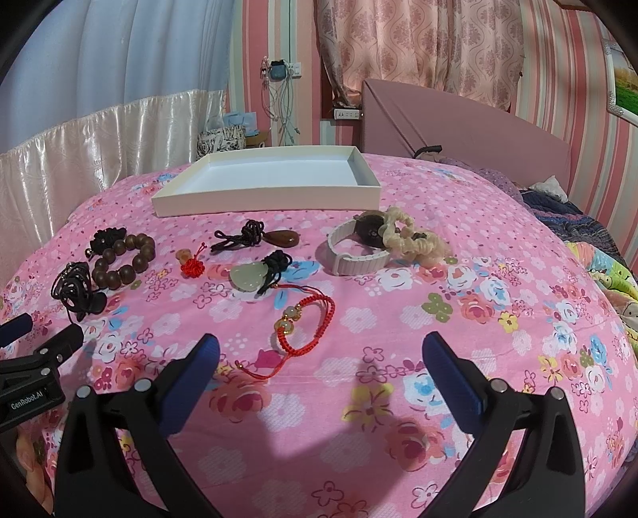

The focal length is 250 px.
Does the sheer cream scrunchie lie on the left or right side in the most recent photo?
right
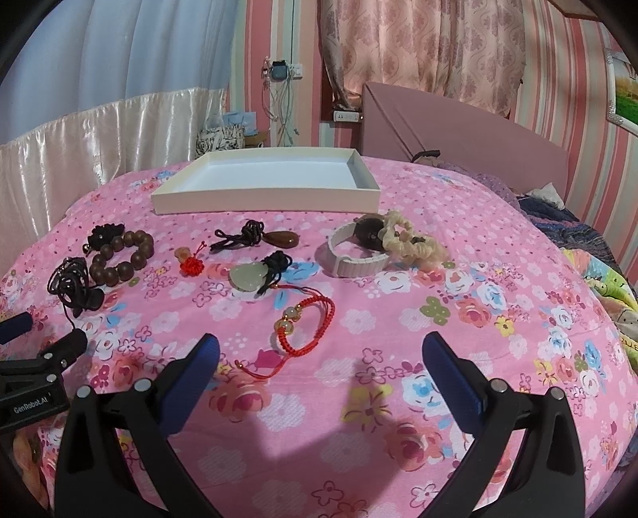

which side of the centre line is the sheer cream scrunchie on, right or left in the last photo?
right
